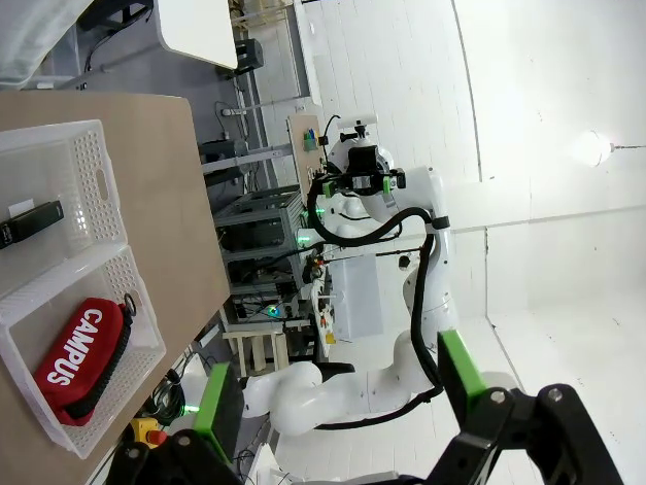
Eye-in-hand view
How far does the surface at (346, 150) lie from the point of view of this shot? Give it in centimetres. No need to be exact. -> Its depth is about 68 cm.
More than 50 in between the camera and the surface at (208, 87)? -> yes
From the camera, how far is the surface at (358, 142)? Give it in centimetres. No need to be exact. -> Around 67 cm.
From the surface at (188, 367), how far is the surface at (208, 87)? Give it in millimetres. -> Close to 2826 mm.
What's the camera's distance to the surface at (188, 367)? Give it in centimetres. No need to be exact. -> Depth: 101 cm.
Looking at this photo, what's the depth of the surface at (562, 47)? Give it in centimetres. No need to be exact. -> That's 340 cm.
